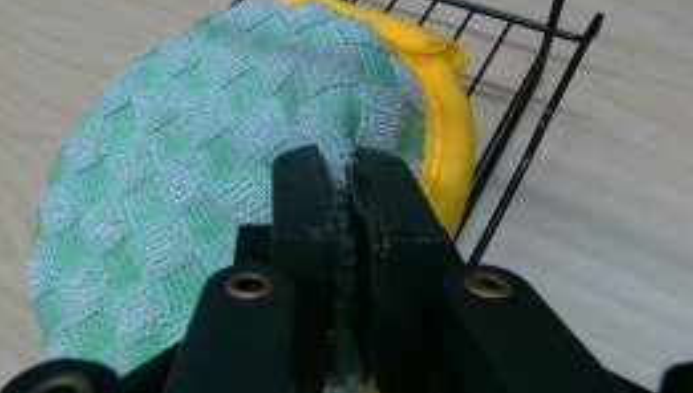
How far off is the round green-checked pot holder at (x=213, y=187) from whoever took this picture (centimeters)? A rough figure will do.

About 12 cm from the camera.

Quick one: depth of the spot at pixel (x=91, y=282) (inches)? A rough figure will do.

Roughly 5 in.

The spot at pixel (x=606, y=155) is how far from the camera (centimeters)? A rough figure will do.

The camera is 26 cm from the spot at pixel (x=606, y=155).

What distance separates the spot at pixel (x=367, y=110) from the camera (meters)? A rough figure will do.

It's about 0.12 m away.

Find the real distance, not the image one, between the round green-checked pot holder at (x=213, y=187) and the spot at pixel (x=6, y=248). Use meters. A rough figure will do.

About 0.21 m, straight-line.

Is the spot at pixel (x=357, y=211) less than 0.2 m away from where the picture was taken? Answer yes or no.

yes

